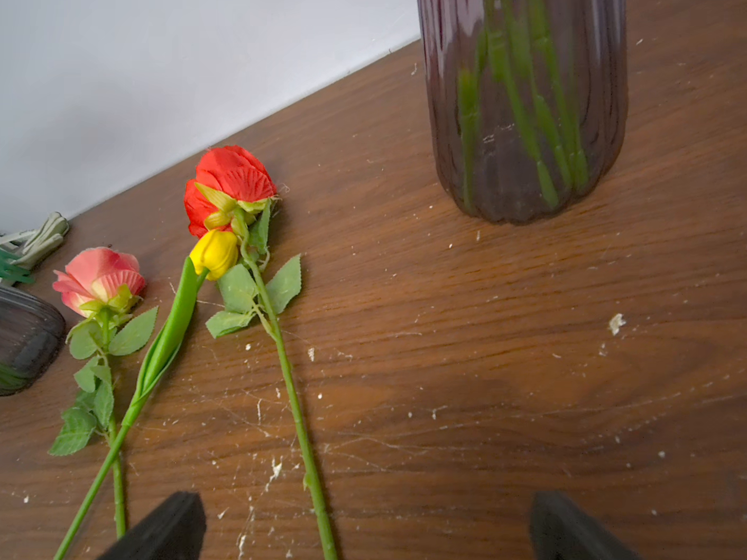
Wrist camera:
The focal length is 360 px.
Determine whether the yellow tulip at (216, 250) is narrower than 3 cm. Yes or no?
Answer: no
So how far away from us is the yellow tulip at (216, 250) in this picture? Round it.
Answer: That's 31 cm.
